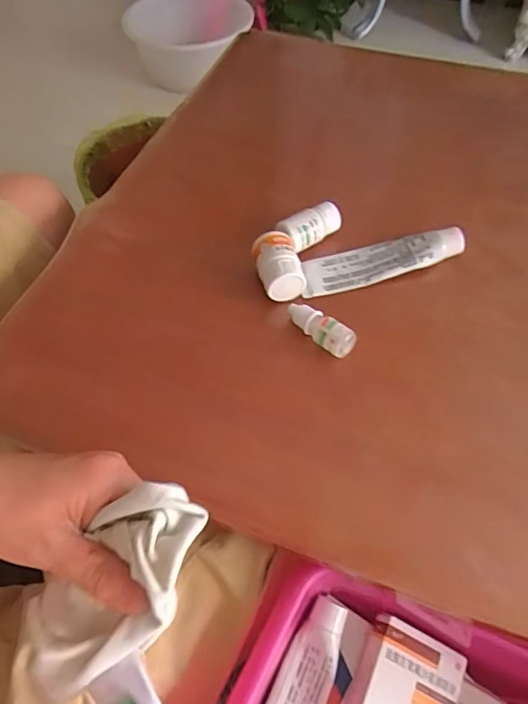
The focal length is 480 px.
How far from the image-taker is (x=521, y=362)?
0.350 m

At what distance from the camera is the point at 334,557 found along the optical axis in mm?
289

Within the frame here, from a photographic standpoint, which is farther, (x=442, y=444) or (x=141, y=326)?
(x=141, y=326)

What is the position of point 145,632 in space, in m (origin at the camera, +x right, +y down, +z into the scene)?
(-0.054, 0.129, 0.221)

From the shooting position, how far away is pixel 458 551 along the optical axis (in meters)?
0.281

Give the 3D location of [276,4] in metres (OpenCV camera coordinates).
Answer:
(0.039, -1.094, 1.514)

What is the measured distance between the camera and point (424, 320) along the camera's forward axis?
14.54 inches

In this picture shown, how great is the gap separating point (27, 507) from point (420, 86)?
0.646 m

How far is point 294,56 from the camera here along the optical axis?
63.6 cm

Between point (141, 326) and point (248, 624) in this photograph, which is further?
point (141, 326)

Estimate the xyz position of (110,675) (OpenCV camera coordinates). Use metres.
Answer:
(-0.069, 0.145, 0.216)

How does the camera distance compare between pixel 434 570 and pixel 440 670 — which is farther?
pixel 440 670

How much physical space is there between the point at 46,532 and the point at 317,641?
0.211 m

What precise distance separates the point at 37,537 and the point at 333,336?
0.217 meters

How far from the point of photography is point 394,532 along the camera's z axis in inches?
11.45

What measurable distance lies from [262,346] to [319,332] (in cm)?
4.3

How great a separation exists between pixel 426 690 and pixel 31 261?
1.571ft

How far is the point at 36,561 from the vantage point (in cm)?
22.2

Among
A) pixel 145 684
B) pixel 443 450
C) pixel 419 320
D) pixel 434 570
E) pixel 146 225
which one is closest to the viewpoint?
pixel 145 684

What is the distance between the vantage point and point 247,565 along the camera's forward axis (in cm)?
33.3

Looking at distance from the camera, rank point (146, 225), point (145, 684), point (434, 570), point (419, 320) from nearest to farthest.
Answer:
1. point (145, 684)
2. point (434, 570)
3. point (419, 320)
4. point (146, 225)

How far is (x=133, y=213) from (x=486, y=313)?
0.305m

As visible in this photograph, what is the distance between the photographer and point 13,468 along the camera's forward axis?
0.233m
